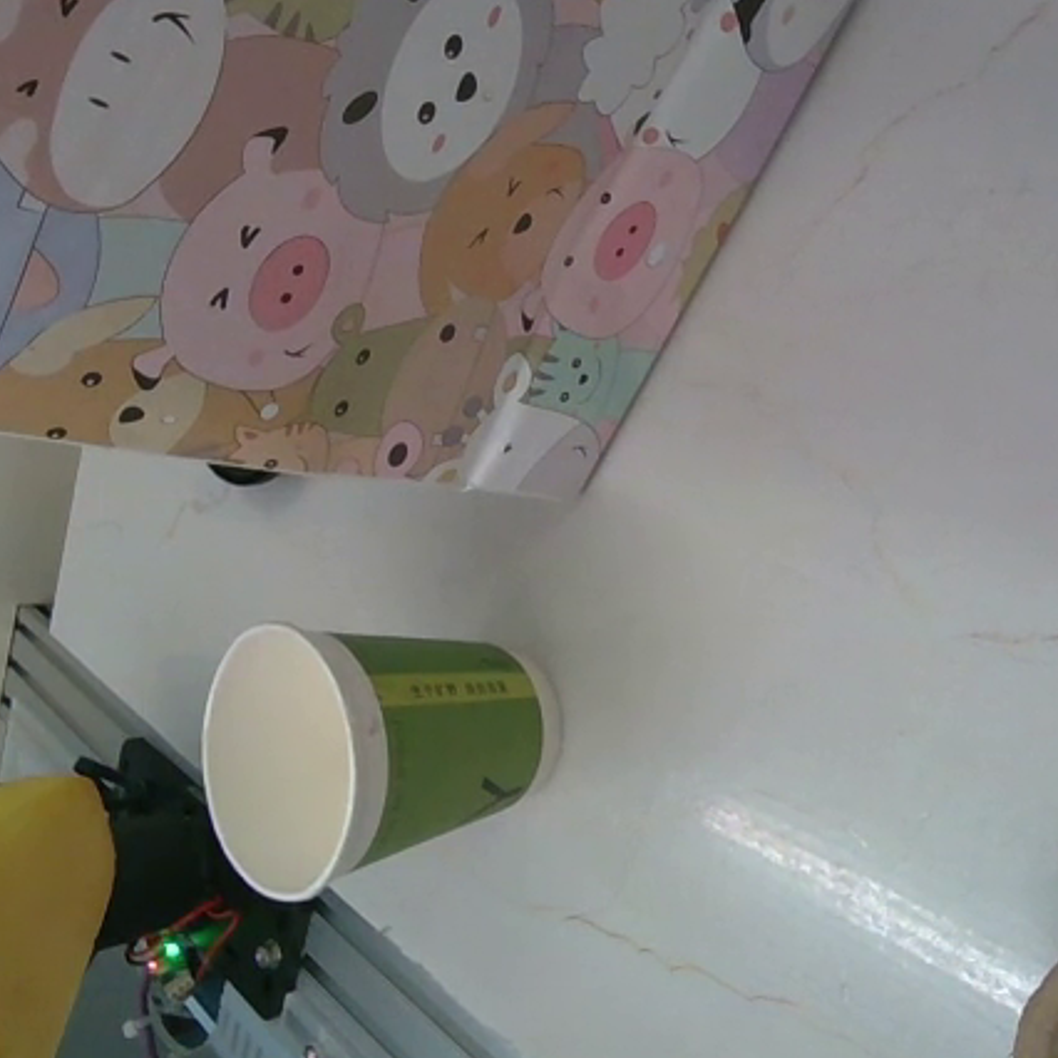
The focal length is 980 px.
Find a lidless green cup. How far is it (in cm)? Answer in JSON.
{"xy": [351, 751], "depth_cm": 29.0}
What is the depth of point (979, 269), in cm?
28.9
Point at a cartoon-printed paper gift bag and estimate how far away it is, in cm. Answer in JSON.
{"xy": [358, 180], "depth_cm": 23.7}
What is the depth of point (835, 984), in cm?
30.0
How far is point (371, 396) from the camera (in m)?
0.288
